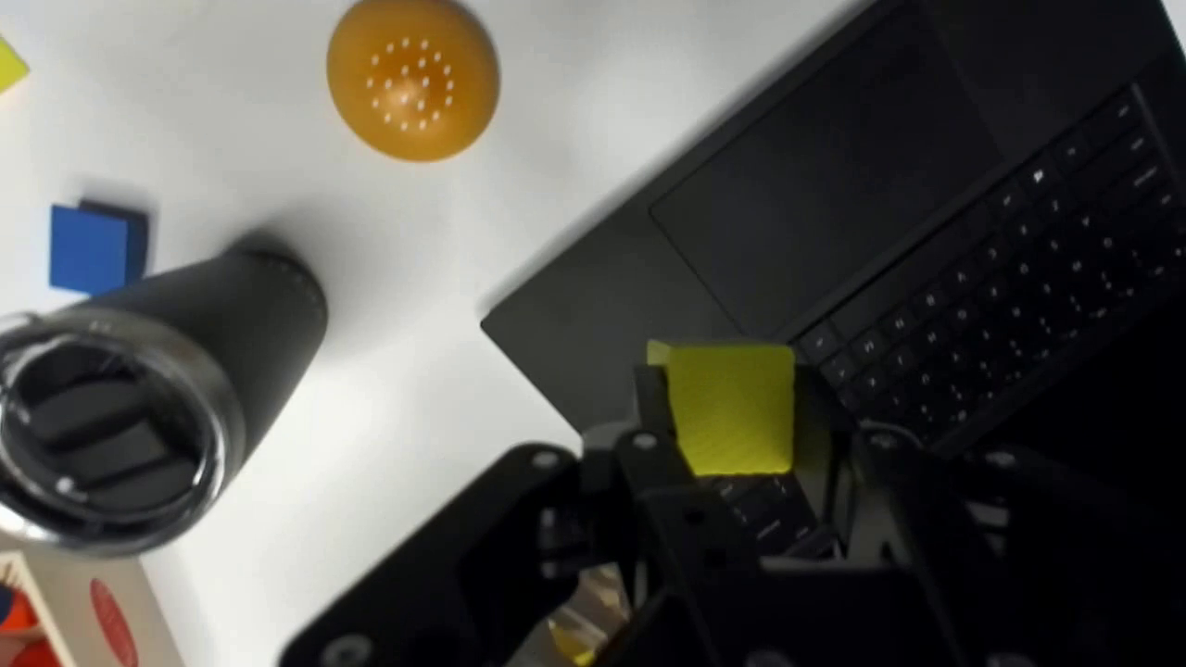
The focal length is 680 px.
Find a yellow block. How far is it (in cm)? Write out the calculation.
Position in the image: (730, 381)
Edge pixels: (720, 474), (721, 345)
Apparent size = √((721 - 720)² + (474 - 345)²) = 129 px
Physical size ≈ 3.0 cm
Distance = focal length · physical size / apparent size = 680 · 3.0 / 129 = 15.8 cm
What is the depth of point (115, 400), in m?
0.187
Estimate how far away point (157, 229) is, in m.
0.294
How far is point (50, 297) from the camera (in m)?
0.294
